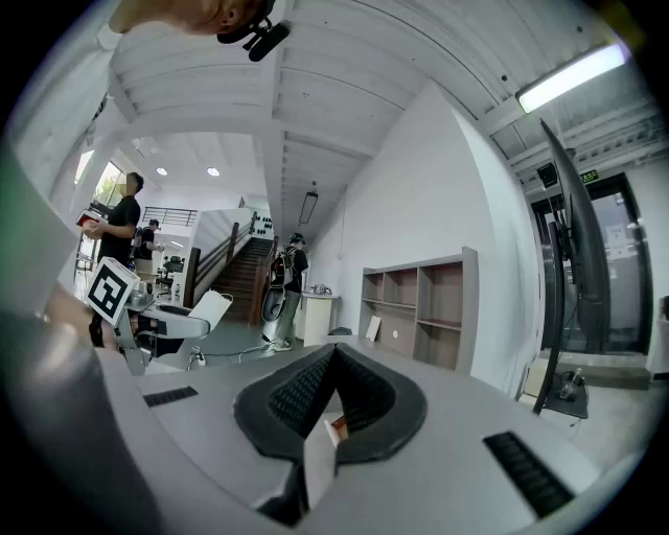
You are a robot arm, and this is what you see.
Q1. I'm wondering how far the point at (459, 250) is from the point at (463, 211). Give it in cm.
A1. Straight line: 20.4 cm.

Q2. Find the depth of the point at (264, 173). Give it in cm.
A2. Roughly 211.1 cm from the viewpoint.

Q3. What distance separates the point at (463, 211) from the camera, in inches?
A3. It's roughly 25.9 in from the lens.

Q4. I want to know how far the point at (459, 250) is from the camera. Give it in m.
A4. That's 0.674 m.

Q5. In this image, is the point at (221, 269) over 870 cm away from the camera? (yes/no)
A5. no

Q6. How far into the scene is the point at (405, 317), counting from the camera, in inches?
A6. It's 38.2 in away.

